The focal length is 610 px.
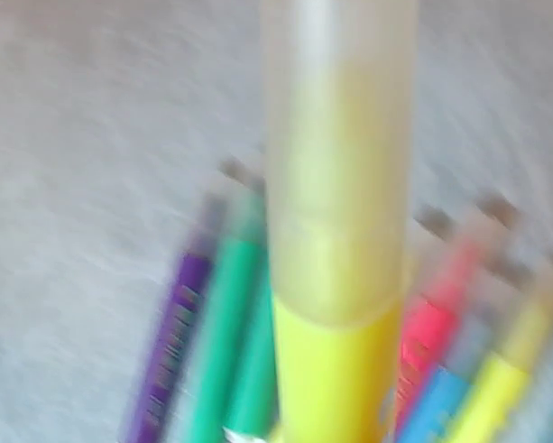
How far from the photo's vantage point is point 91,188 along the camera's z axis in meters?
0.302

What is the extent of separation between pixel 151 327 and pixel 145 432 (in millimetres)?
48

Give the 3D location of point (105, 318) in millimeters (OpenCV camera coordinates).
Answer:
(-82, 47, 281)

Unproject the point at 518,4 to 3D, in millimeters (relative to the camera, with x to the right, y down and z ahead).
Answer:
(96, -86, 217)

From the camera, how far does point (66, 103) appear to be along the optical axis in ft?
1.073

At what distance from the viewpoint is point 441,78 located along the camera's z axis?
227 mm

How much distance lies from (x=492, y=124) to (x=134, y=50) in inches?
7.51

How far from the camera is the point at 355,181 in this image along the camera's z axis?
0.060 meters

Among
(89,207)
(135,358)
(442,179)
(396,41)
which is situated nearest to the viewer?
(396,41)

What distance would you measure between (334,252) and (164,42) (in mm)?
263

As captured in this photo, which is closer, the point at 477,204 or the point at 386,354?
the point at 386,354

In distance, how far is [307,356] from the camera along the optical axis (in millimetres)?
69

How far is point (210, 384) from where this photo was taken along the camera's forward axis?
0.237 m

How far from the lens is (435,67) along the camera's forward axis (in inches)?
9.01

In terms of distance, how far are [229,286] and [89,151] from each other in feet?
0.396

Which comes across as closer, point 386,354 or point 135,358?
point 386,354

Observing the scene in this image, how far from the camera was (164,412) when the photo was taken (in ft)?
0.835
